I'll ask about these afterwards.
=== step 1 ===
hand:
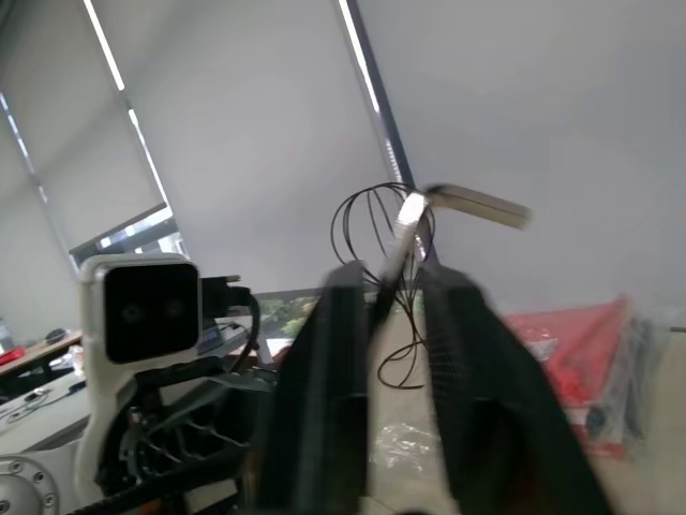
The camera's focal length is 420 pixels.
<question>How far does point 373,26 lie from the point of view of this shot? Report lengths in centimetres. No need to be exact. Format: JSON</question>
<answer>{"value_cm": 88}</answer>
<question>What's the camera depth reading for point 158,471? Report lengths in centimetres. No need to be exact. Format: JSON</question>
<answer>{"value_cm": 14}</answer>
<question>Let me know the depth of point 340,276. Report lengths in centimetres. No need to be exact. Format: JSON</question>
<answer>{"value_cm": 9}</answer>
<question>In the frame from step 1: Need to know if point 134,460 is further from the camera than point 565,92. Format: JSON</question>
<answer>{"value": false}</answer>
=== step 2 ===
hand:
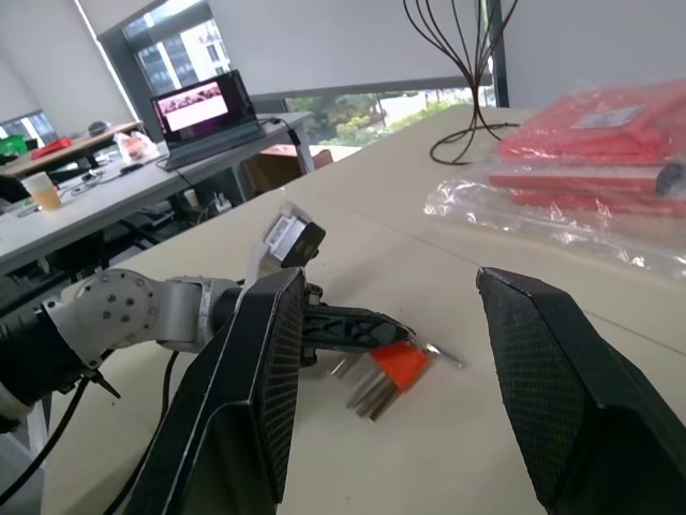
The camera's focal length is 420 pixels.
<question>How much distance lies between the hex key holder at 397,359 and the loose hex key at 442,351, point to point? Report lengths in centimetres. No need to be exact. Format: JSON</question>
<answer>{"value_cm": 6}</answer>
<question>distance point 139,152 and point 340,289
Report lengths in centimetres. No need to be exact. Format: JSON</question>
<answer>{"value_cm": 147}</answer>
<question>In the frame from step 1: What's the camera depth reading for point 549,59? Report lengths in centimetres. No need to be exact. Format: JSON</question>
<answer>{"value_cm": 66}</answer>
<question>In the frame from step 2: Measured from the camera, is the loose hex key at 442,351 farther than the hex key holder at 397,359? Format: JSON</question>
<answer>{"value": true}</answer>
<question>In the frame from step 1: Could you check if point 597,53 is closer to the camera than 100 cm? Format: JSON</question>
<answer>{"value": true}</answer>
